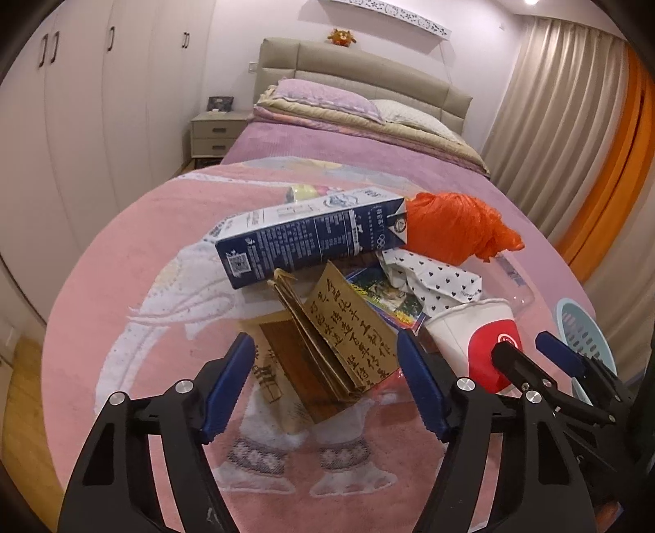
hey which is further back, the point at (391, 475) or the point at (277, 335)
the point at (277, 335)
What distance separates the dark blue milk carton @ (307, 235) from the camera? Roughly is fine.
16 cm
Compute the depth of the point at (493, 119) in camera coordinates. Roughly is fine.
187 cm
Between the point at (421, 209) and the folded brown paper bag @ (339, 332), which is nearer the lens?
the folded brown paper bag @ (339, 332)
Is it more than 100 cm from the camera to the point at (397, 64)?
yes
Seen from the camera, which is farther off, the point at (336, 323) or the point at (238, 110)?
the point at (238, 110)
